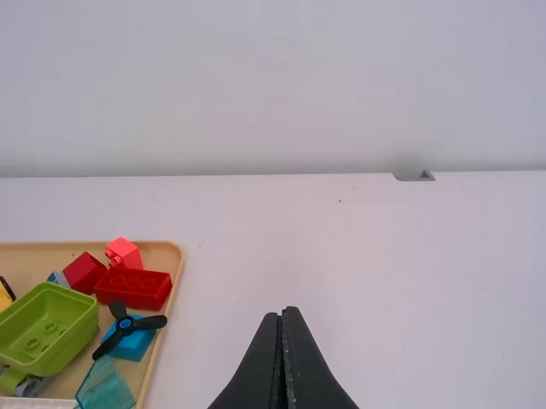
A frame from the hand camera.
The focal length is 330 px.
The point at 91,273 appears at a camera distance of 13.0 inches.
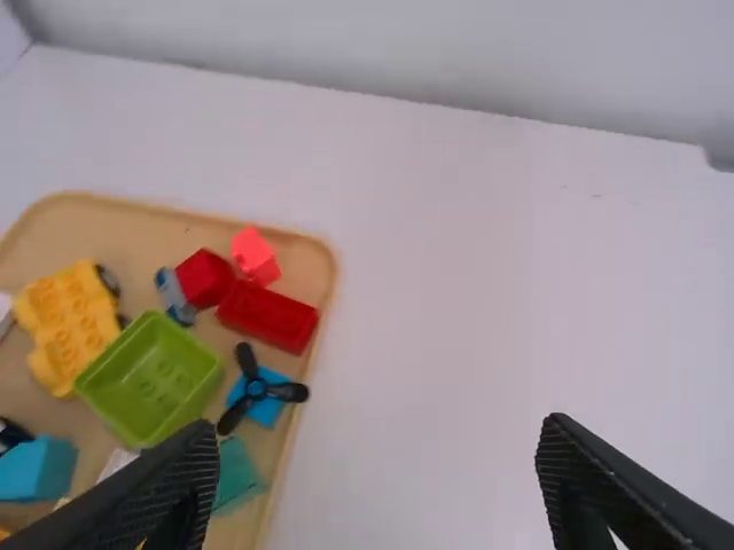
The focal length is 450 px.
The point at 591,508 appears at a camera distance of 2.9 inches.
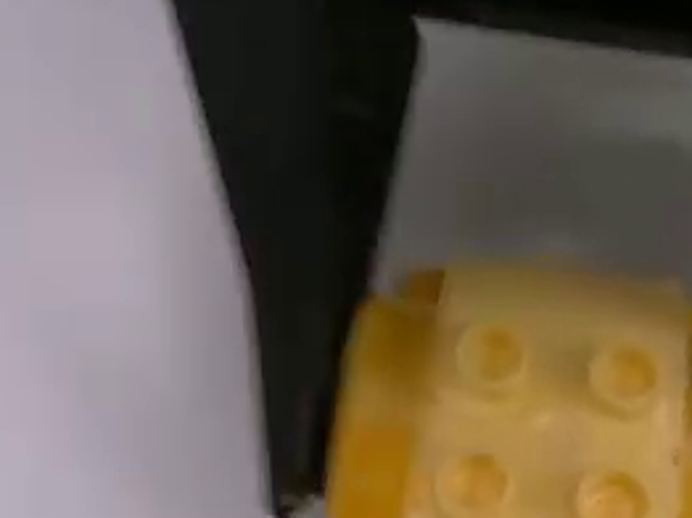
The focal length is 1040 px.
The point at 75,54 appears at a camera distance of 8.3 inches.
